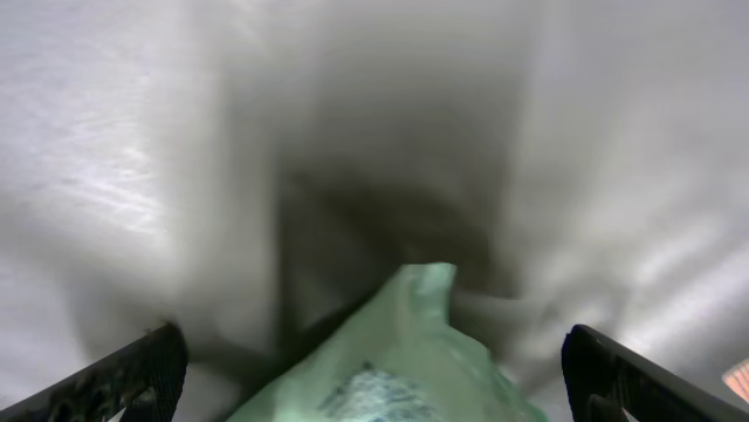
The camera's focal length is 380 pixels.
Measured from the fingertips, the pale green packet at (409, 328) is 2.2 cm away.
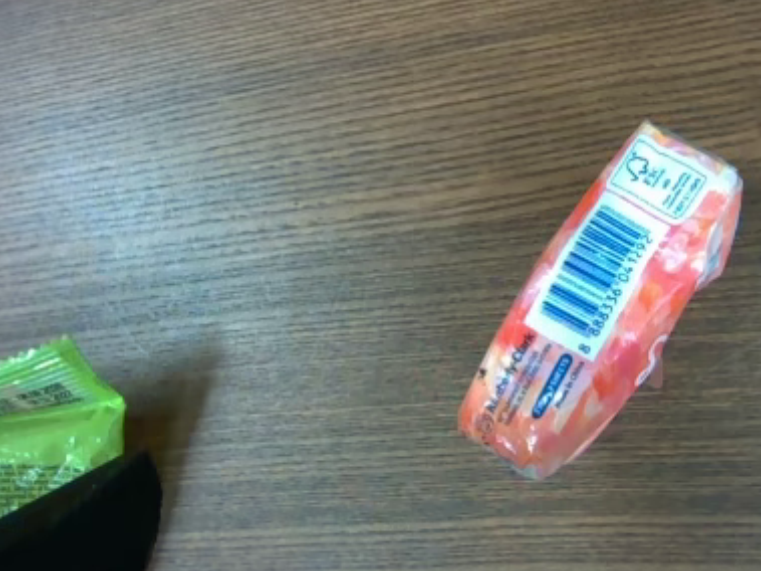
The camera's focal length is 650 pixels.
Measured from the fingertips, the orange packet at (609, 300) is 4.9 cm away.
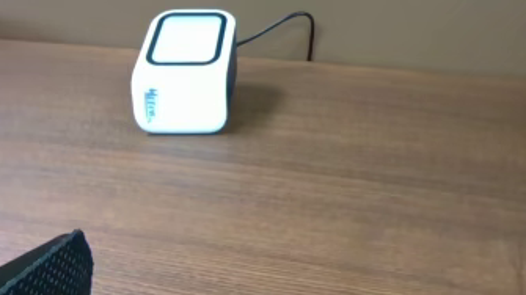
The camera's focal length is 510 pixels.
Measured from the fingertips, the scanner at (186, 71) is 40.8 cm away.
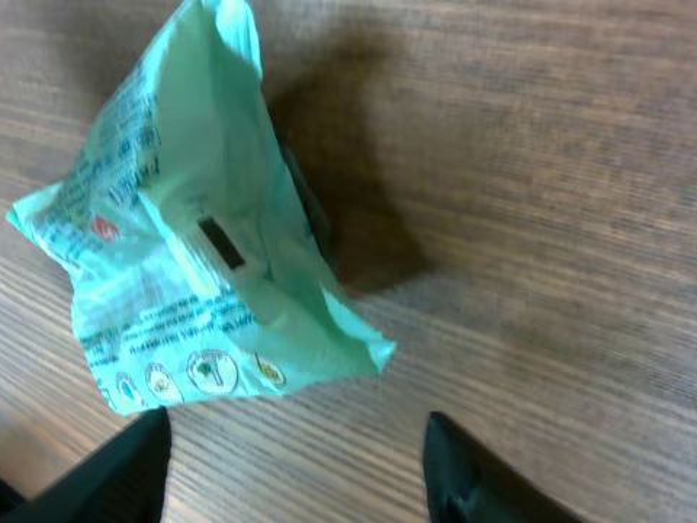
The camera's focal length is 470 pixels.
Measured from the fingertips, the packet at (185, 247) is 4.3 cm away.
